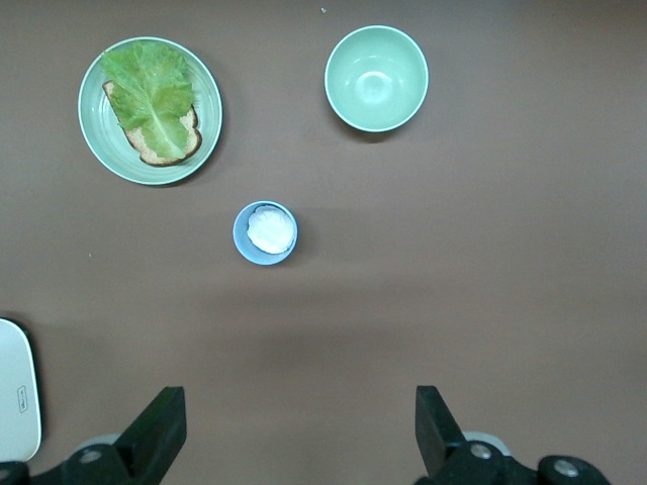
| end effector to the white-filled blue cup at pixel (255, 255) axial (metres) | 0.359 |
| Camera frame vertical offset sign from the gripper axis for the white-filled blue cup at pixel (255, 255) | up |
| the white-filled blue cup at pixel (255, 255) left-right relation to gripper | left |
